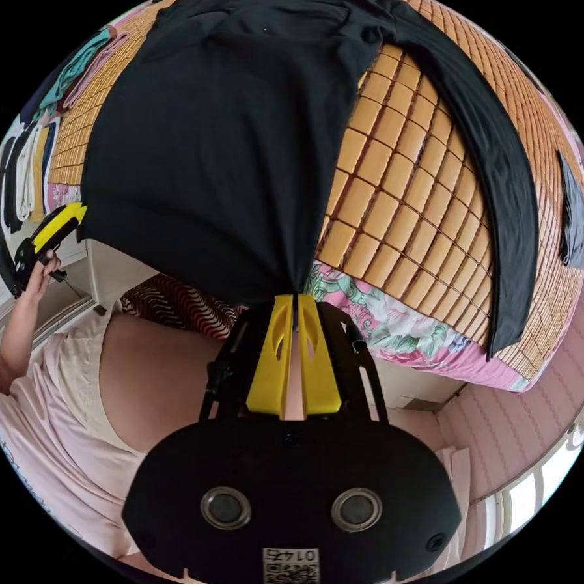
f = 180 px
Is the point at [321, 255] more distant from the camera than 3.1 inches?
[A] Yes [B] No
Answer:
A
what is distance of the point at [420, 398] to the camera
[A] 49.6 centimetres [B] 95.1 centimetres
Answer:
B
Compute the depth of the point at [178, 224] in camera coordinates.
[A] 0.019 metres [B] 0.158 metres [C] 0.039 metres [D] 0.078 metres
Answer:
B
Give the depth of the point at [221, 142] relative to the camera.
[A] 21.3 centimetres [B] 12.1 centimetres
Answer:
B
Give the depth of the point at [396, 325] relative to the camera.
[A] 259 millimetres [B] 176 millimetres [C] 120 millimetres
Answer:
B
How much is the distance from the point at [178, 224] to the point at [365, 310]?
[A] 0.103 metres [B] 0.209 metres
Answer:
B
